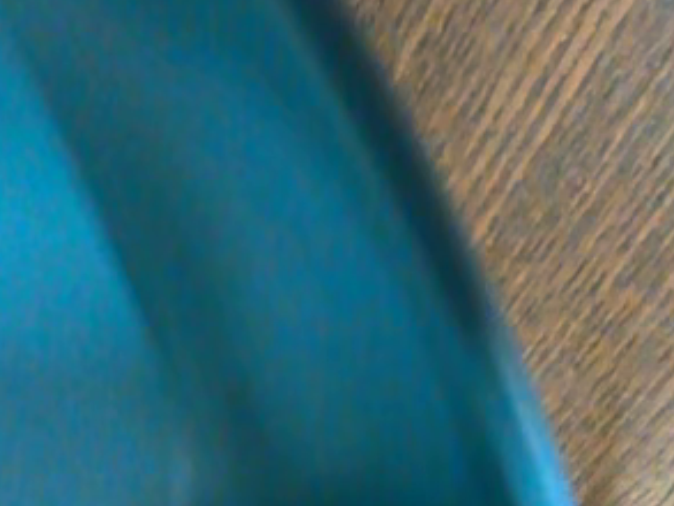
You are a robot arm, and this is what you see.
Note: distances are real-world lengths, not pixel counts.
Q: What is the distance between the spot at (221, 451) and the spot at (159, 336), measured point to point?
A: 1.7 cm.
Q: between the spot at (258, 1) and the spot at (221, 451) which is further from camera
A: The spot at (221, 451).
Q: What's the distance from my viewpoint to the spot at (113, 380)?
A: 9.0 cm.
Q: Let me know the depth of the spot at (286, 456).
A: 9.0 cm.
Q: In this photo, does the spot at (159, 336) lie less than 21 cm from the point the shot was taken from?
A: Yes.
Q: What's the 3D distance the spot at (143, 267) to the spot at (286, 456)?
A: 2.8 cm.
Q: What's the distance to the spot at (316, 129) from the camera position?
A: 7.4 cm.
